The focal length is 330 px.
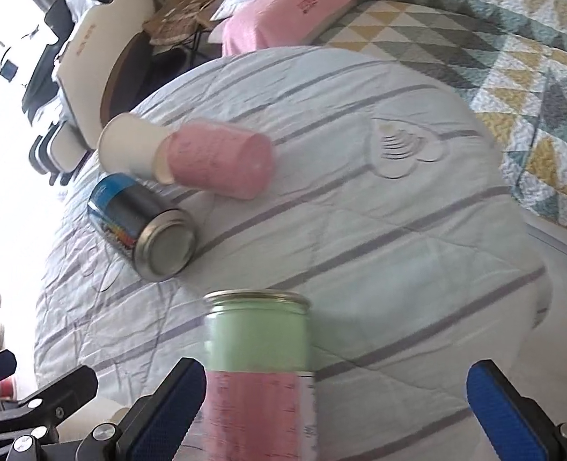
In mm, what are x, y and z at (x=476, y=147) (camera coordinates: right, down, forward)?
(150, -71, 226)

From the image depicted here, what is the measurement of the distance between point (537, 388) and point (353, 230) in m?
0.844

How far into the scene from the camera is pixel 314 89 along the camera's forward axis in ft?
1.016

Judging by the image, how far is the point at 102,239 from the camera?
1.140ft

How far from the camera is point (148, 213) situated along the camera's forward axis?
24.5cm

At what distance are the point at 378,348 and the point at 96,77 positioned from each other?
176.0 cm

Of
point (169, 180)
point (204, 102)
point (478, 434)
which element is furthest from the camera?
point (204, 102)

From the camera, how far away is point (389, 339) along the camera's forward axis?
191mm

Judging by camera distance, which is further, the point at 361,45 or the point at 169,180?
the point at 361,45

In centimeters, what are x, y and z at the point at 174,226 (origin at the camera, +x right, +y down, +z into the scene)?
(-8.6, -0.5, 25.2)

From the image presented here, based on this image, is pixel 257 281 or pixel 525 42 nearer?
pixel 257 281

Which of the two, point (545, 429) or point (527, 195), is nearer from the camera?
point (545, 429)

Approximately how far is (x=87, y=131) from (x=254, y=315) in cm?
166.7

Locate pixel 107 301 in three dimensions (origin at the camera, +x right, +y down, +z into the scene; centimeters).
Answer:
(-18.5, 6.7, 30.3)

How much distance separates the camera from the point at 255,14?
29.36 inches

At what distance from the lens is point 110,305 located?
0.980 feet

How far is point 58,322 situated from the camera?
328mm

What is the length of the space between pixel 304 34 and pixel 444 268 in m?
0.891

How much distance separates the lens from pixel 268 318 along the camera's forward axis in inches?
6.81

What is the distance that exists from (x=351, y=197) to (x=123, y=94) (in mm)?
1756

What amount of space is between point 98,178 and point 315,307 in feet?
1.158

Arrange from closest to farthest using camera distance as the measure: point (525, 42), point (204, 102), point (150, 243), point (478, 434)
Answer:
point (478, 434) < point (150, 243) < point (204, 102) < point (525, 42)

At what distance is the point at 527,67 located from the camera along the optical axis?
24.35 inches
